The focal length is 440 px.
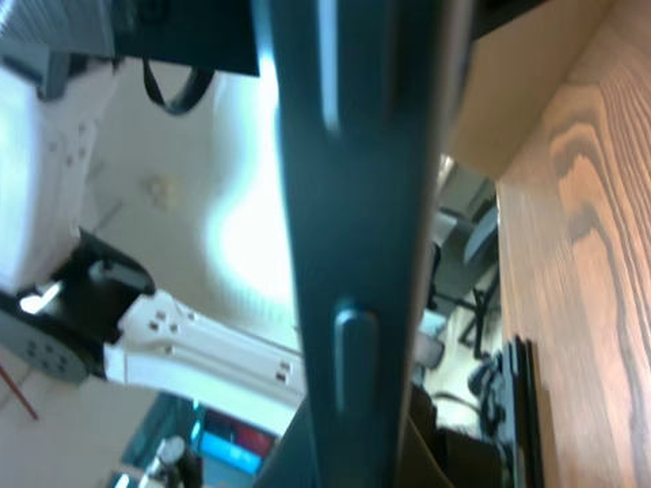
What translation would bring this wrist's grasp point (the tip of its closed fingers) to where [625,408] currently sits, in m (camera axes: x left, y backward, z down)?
(-0.202, -0.194, 0.080)

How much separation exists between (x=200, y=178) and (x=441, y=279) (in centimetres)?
196.3

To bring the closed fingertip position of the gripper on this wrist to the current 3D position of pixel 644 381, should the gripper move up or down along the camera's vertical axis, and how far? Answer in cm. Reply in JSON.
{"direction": "down", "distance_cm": 5.9}

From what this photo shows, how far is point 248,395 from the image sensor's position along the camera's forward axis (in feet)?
1.048

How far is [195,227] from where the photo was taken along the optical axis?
356.3 cm

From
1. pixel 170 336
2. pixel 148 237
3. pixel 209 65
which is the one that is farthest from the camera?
pixel 148 237

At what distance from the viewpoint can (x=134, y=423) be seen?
2.782m

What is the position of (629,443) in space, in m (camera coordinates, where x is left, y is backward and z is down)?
(-0.201, -0.274, 0.132)

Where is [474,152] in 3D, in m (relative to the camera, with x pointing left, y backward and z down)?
(-0.262, -0.756, -0.161)

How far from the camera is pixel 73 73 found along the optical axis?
217 millimetres

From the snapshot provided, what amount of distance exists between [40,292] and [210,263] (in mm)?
3423

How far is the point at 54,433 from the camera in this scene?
102.71 inches

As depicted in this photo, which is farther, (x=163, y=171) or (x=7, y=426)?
(x=163, y=171)

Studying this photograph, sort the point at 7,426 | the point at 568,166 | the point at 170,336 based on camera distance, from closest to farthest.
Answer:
the point at 170,336 → the point at 568,166 → the point at 7,426

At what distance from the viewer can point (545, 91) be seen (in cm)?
64.7

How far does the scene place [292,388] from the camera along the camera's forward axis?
0.330 meters

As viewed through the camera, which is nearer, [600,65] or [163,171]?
[600,65]

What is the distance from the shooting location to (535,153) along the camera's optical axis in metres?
0.637

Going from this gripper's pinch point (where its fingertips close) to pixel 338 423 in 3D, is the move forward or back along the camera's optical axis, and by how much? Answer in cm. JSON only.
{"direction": "back", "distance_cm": 3.7}

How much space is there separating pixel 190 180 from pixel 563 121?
124.38 inches

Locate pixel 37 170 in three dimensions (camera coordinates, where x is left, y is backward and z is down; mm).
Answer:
(151, -241, -39)

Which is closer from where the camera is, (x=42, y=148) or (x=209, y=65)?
(x=209, y=65)

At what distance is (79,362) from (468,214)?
7.856 ft

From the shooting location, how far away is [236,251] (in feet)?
11.812

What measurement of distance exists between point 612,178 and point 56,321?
488 mm

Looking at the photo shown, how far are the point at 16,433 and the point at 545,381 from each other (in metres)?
3.017

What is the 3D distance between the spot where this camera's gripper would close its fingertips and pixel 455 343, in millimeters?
3027
